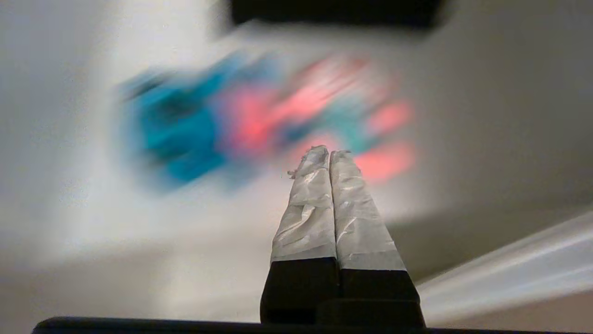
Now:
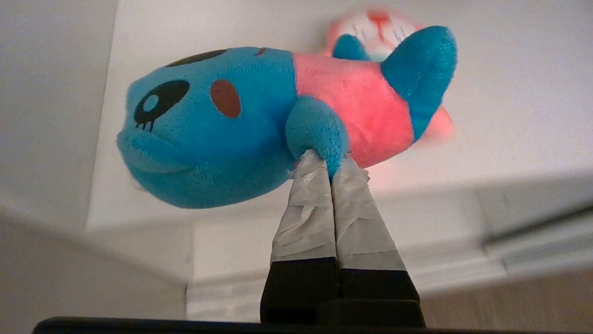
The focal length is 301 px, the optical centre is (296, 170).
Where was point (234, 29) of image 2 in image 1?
[235, 54]
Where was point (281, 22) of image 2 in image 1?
[277, 48]
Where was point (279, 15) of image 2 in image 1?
[275, 42]
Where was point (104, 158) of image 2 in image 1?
[114, 167]
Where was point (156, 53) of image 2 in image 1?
[163, 73]
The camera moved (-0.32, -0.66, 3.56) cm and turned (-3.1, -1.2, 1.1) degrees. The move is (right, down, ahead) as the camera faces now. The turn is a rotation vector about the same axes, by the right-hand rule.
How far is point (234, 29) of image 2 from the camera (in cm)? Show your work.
Match in image 1: (235, 54)
Lens distortion: small
Corrected for the turn = (235, 54) rotated by (3.1, 1.2, -1.1) degrees = (238, 37)
Parallax in y = 37 - 29 = 8 px, too small to triangulate
Depth by eye ≈ 37.8 cm
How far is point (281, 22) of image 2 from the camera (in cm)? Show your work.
Match in image 1: (277, 48)
Lens distortion: small
Corrected for the turn = (277, 48) rotated by (3.1, 1.2, -1.1) degrees = (280, 29)
Parallax in y = 29 - 22 = 7 px, too small to triangulate
Depth by eye ≈ 39.2 cm
